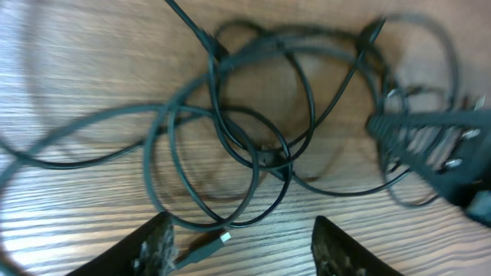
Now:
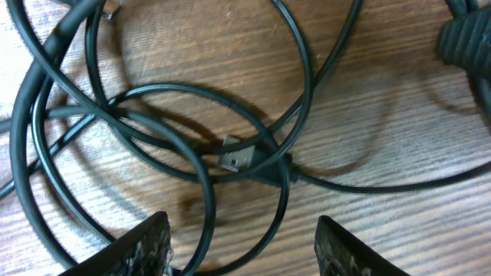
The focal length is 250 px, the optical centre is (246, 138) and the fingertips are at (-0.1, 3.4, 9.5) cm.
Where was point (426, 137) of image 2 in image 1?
[353, 171]
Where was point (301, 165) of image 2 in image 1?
[294, 172]
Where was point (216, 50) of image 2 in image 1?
[270, 97]
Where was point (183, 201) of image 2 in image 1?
[226, 178]
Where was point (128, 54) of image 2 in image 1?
[229, 87]
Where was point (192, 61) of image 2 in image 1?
[257, 100]
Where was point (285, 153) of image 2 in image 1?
[291, 162]
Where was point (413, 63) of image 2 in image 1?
[355, 130]
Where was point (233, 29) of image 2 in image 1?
[281, 89]
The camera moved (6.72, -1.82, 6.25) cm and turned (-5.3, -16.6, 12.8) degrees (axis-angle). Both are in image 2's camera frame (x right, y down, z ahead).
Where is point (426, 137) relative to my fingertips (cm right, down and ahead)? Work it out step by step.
In image 1: (353, 171)
Lens distortion: small
Without the rotation = (353, 171) rotated by (5.3, 16.6, -12.8) degrees = (456, 114)
Disparity in x = 456 - 426 = 30 px
Pixels from centre = 456 - 246 = 210 px
Depth = (focal length · move right - pixels from centre · move ahead) / disparity = (250 · 6.72 - 210 · 6.25) / 30 = (1680 - 1312.5) / 30 = 367.5 / 30 = 12.2 cm
Right of the camera ≈ 8.9 cm
Down from the camera ≈ -0.1 cm
Offset = (right, down, depth) - fingertips = (8.9, -0.1, 12.2) - (-0.1, 3.4, 9.5) = (9.0, -3.5, 2.7) cm
Is that point where the fingertips would close? no
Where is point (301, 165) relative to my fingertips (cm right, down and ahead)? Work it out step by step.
In image 1: (294, 172)
Lens distortion: small
Without the rotation = (294, 172) rotated by (5.3, 16.6, -12.8) degrees = (379, 130)
Disparity in x = 379 - 301 = 78 px
Pixels from centre = 379 - 246 = 133 px
Depth = (focal length · move right - pixels from centre · move ahead) / disparity = (250 · 6.72 - 133 · 6.25) / 78 = (1680 - 831.25) / 78 = 848.75 / 78 = 10.9 cm
Right of the camera = (x - centre x) · depth / focal length = (301 - 246) · 10.9 / 250 = 2.4 cm
Down from the camera = (y - centre y) · depth / focal length = (165 - 138) · 10.9 / 250 = 1.2 cm
Offset = (right, down, depth) - fingertips = (2.4, 1.2, 10.9) - (-0.1, 3.4, 9.5) = (2.5, -2.2, 1.4) cm
Is that point where the fingertips would close? no
